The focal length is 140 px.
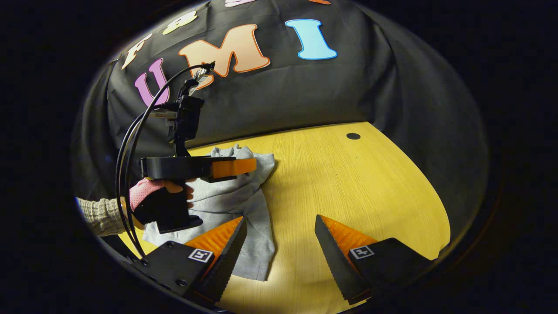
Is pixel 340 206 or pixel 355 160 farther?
pixel 355 160

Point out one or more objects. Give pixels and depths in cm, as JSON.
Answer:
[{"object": "sleeve", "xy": [260, 236], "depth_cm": 22.2}]

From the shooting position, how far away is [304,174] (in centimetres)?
36.4

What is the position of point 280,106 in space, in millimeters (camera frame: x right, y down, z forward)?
(2, -256, 541)

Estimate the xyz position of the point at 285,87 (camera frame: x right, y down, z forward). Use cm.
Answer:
(2.4, -33.6, 49.5)

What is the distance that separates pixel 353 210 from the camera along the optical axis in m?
0.242

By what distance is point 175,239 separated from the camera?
0.216 m

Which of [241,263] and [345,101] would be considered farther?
[345,101]

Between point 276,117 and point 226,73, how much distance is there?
314 millimetres

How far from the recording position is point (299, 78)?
1.546 feet

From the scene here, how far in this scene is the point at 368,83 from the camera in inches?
18.16

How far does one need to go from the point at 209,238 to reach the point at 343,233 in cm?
11.7

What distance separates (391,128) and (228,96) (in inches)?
34.27

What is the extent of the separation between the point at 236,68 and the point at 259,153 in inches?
16.56

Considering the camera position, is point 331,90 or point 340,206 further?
point 331,90

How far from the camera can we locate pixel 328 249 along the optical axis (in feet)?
0.295

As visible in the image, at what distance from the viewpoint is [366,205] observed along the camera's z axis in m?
0.245

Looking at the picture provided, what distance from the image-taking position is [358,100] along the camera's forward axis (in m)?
0.516
